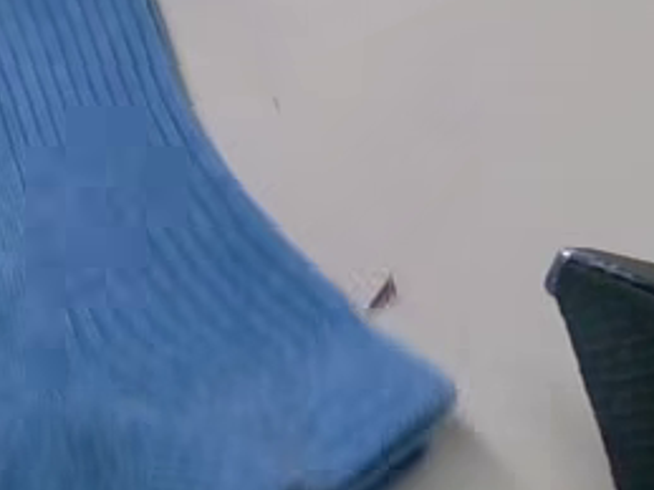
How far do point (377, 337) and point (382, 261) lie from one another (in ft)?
0.058

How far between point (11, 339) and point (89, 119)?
0.042 metres

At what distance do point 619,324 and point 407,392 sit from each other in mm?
49

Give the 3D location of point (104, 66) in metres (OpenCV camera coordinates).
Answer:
(-0.041, -0.033, 0.176)

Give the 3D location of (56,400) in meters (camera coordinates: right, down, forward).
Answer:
(-0.041, 0.024, 0.146)

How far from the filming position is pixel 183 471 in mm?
140

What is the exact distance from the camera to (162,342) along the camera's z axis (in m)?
0.151

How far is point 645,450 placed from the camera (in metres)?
0.094

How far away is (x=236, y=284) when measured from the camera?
15.5cm

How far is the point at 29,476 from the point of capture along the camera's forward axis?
0.141m

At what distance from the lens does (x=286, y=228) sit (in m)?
0.166

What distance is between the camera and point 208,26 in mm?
186

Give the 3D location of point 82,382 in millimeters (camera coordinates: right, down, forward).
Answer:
(-37, 21, 147)

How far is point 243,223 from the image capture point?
0.161 m

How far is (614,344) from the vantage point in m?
0.099
